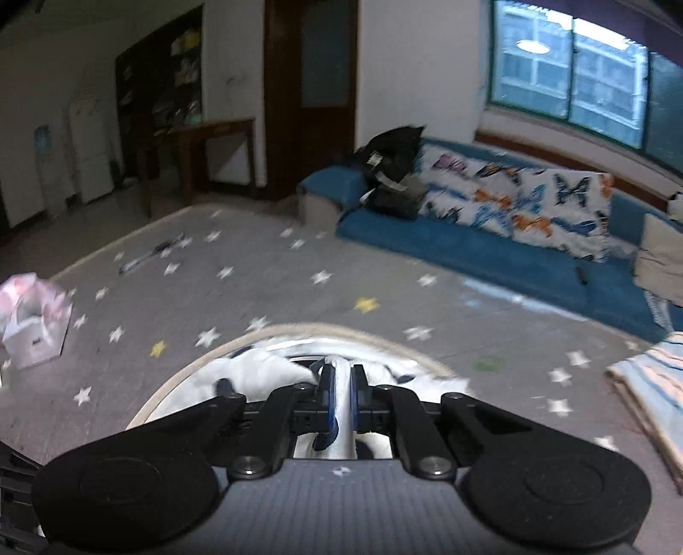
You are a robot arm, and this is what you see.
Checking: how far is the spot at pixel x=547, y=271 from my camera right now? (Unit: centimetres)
Maybe 114.4 cm.

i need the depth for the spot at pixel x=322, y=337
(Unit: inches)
Roughly 13.3 in from the viewpoint.

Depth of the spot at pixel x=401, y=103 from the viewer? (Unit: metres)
Roughly 1.738 m.

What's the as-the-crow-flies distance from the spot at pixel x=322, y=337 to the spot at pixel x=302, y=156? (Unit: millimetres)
They're about 2462 mm apart.

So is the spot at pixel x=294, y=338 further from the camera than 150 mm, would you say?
yes

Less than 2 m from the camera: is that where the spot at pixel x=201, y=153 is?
no

